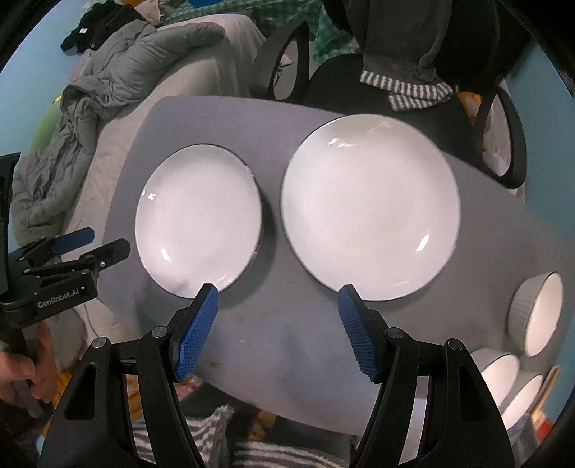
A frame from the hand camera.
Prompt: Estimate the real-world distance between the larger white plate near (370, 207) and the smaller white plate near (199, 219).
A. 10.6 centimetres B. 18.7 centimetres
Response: B

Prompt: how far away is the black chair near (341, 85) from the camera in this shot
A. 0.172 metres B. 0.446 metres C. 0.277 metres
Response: B

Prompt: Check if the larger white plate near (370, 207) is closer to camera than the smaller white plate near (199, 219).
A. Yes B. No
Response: A

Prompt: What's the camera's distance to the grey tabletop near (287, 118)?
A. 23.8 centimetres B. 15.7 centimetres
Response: A

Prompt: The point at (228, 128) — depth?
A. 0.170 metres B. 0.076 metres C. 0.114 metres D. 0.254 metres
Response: D

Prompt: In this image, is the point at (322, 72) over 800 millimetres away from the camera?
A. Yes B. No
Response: B

